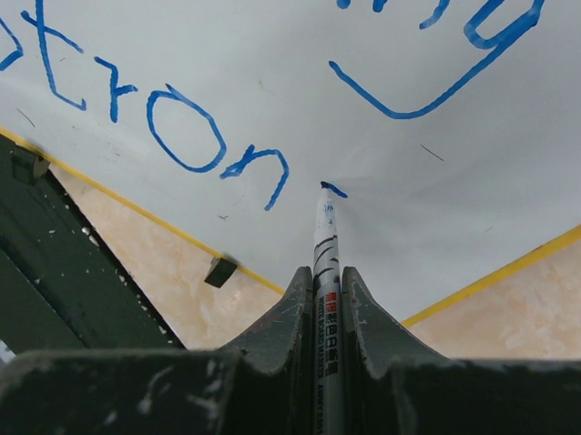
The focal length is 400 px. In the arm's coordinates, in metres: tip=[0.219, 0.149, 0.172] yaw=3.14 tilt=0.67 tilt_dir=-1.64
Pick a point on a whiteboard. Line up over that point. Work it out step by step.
Whiteboard: at (491, 114)
Going straight down, the gripper lands at: (325, 206)
Offset right in the picture ≈ 0.054 m
Offset up in the picture ≈ 0.059 m
Picture right, in the arm's axes = (cos(yaw), sin(yaw)) = (cos(3.14), sin(3.14)) = (-1.000, 0.002)
Picture up, in the arm's axes = (-sin(yaw), cos(yaw)) = (-0.002, -1.000)
Move = offset right × picture right + offset up × picture up = 0.054 × (-1.000, 0.002) + 0.059 × (-0.002, -1.000) = (-0.054, -0.059) m
Target = tip + move = (0.219, 0.149) + (-0.054, -0.059) = (0.165, 0.090) m
Distance to move = √((-0.054)² + (-0.059)²) = 0.080 m
Lined up already (within 0.02 m)? 0.080 ≥ 0.02, so no
